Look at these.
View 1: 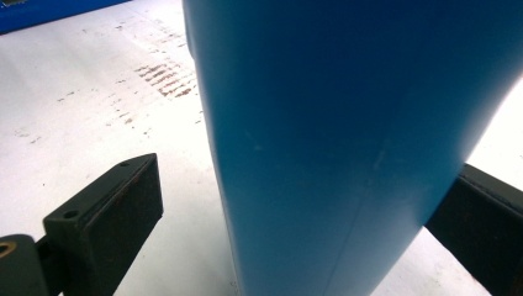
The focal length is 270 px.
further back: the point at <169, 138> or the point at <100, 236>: the point at <169, 138>
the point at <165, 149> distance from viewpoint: 0.20 metres
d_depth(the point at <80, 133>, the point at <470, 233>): 0.14 metres
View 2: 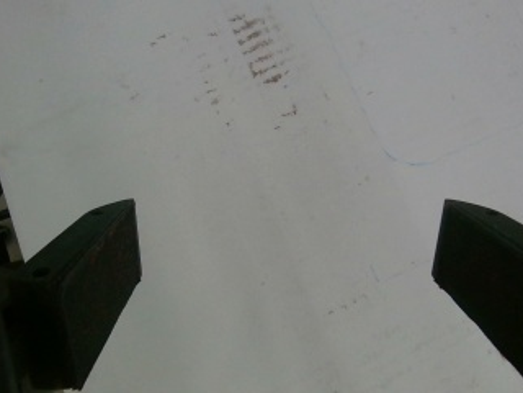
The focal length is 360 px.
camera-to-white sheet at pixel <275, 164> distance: 0.30 metres
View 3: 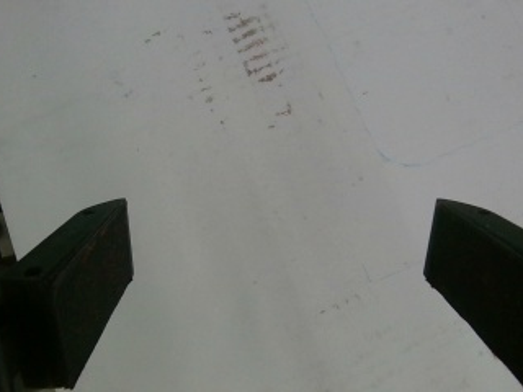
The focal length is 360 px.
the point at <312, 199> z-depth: 0.29 metres
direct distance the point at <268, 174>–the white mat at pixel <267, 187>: 0.01 metres
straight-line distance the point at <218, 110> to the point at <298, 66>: 0.08 metres
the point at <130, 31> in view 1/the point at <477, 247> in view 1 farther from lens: the point at <130, 31> in view 1
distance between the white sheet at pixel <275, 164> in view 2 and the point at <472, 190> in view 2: 0.17 metres
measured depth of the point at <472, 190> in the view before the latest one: 0.30 metres
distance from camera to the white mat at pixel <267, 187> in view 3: 0.29 metres
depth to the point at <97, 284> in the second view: 0.07 metres
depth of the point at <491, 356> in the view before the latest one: 0.28 metres
